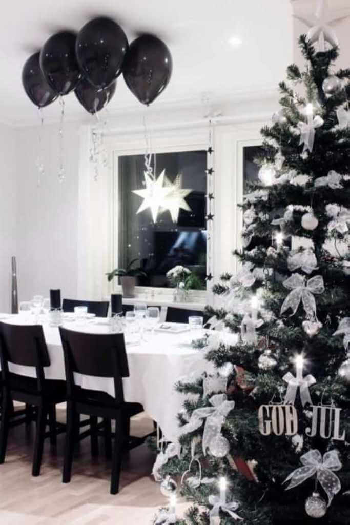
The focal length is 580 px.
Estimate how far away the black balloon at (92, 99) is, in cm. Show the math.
Edge pixels: (74, 93), (114, 93)
Physical size ~ 28.0 cm
Size in the image = 114 - 74 = 40 px
Distance from the camera = focal length * physical size / size in the image = 580 * 28.0 / 40 = 406.0 cm
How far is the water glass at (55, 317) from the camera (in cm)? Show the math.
Edge pixels: (55, 309), (55, 327)
Physical size ~ 12.5 cm
Size in the image = 327 - 309 = 18 px
Distance from the camera = focal length * physical size / size in the image = 580 * 12.5 / 18 = 402.8 cm
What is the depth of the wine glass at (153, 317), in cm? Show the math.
Edge pixels: (152, 306), (151, 331)
Physical size ~ 16.0 cm
Size in the image = sqrt((152 - 151)**2 + (331 - 306)**2) = 25 px
Distance from the camera = focal length * physical size / size in the image = 580 * 16.0 / 25 = 371.2 cm
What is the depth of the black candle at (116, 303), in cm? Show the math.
Edge pixels: (116, 293), (116, 314)
Physical size ~ 13.4 cm
Size in the image = 314 - 293 = 21 px
Distance from the camera = focal length * physical size / size in the image = 580 * 13.4 / 21 = 370.1 cm
